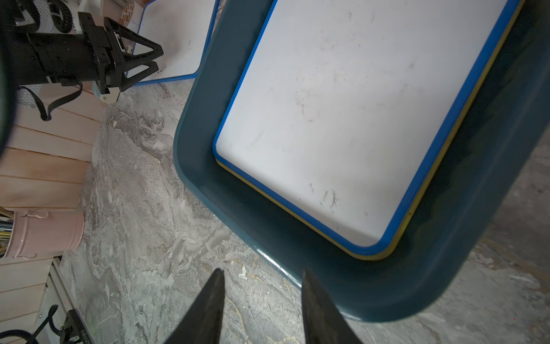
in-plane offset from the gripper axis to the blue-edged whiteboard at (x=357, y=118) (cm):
7.8 to the right, 5.1 up
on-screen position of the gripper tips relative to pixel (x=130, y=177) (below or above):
below
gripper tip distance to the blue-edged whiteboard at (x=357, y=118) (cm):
13.9
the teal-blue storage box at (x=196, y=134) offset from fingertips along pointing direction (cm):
16.3
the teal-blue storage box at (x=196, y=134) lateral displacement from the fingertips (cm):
8.4 to the left
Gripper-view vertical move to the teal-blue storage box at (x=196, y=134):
up
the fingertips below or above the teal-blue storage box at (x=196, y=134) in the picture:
below
